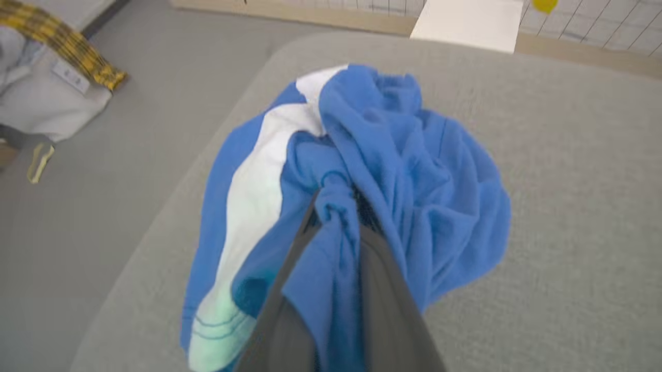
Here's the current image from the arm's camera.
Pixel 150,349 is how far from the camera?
Roughly 7.2 in.
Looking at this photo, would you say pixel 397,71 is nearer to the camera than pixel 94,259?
Yes.
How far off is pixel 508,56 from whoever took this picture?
Roughly 9.2 in.
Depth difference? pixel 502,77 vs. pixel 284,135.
Roughly 2.6 in.
